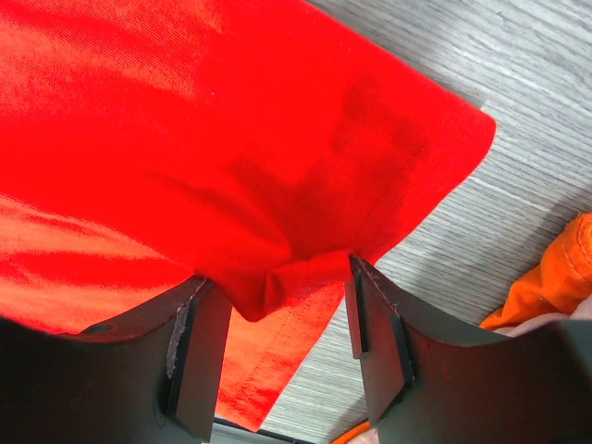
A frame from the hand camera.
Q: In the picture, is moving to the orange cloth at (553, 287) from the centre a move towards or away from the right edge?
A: towards
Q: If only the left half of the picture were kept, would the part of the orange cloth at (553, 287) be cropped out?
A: yes
